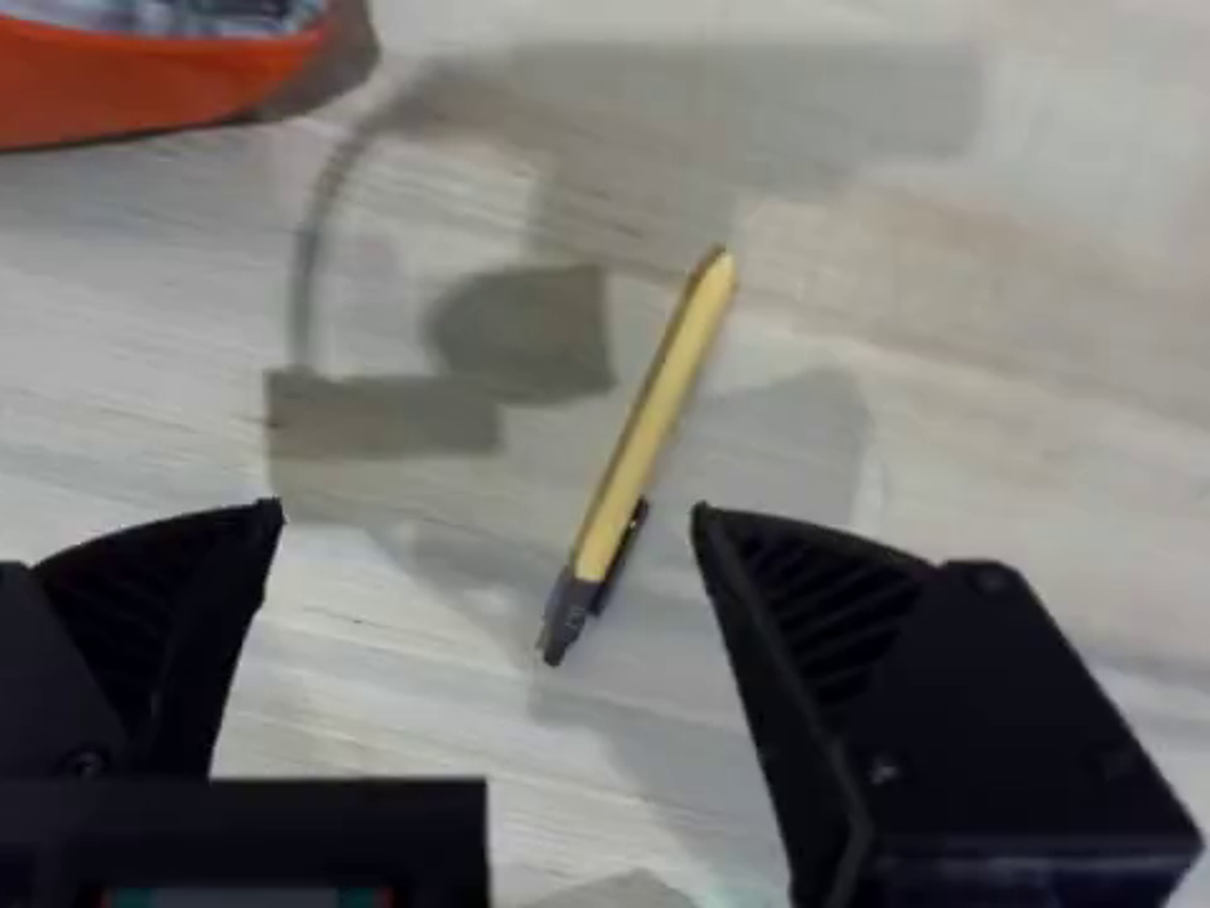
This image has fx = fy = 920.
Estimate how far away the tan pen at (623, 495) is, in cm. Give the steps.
Real span ≈ 14.6 cm
Edges: (550, 664), (728, 255)
Apparent span = √((728 - 550)² + (664 - 255)²) = 446 px
Distance = focal length · real span / apparent span = 920 · 14.6 / 446 = 30.1 cm
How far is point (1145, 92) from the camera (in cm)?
26.6
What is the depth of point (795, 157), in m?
0.27
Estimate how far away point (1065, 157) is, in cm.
27.2
